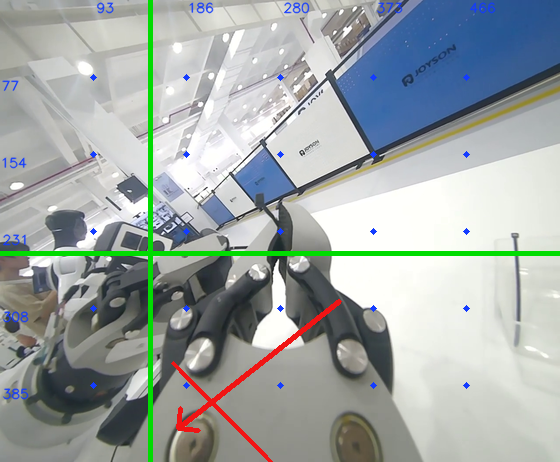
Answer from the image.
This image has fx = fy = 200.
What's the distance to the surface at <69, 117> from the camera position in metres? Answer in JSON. {"value_m": 2.55}
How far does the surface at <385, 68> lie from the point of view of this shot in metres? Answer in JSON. {"value_m": 1.68}
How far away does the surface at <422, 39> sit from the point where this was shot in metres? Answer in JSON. {"value_m": 1.46}
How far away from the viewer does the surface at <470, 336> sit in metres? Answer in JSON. {"value_m": 0.19}
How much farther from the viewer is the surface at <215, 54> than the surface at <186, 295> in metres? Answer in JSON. {"value_m": 3.92}
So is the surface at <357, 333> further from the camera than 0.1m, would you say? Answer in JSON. {"value": false}
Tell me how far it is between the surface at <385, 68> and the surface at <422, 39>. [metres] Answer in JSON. {"value_m": 0.28}
